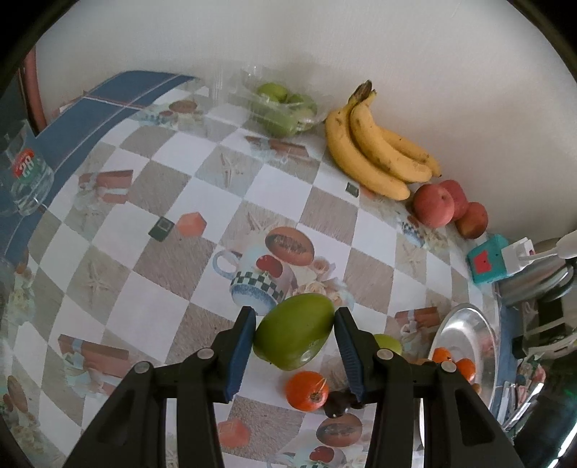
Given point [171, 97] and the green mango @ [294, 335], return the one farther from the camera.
point [171, 97]

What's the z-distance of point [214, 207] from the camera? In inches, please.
8.5 inches

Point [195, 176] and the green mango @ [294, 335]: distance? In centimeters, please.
20.4 centimeters

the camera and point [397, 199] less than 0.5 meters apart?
yes

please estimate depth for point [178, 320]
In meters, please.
0.164 meters

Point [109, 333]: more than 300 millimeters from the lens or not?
no

